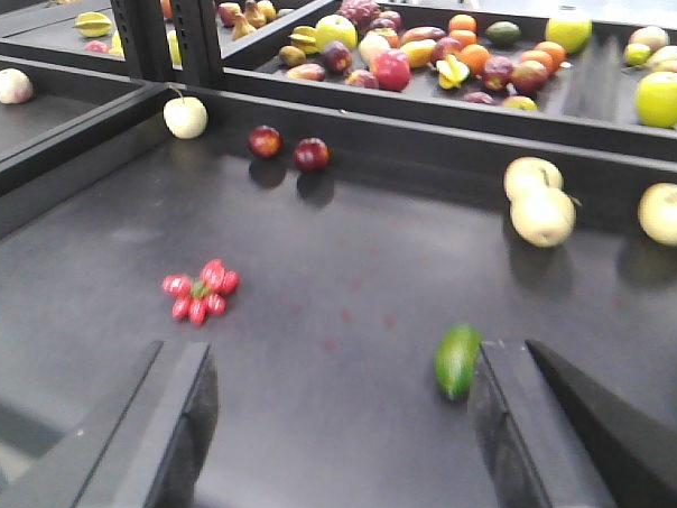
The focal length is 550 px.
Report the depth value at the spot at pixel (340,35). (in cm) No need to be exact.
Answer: 140 centimeters
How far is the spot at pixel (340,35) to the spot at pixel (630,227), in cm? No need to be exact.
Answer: 89 centimeters
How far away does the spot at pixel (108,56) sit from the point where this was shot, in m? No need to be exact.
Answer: 1.32 meters
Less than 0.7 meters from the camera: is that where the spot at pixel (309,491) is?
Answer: yes
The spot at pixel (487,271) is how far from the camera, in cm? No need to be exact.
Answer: 75 centimeters
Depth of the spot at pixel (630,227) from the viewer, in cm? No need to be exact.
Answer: 83 centimeters
